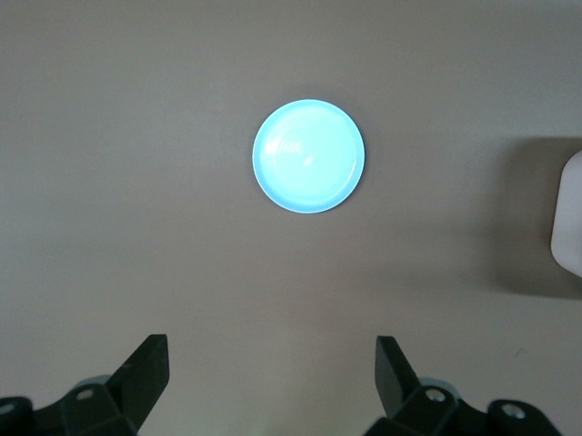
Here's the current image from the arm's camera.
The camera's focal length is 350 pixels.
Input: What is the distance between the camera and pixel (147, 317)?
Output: ~0.677 metres
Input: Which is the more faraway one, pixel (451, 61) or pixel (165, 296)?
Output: pixel (165, 296)
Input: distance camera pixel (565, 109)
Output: ~0.541 metres
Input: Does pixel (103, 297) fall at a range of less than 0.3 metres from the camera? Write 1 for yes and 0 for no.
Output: 0
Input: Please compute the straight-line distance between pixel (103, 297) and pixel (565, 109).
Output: ~0.867 metres
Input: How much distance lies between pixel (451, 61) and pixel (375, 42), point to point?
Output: ~0.124 metres
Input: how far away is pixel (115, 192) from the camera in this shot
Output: ~0.653 metres
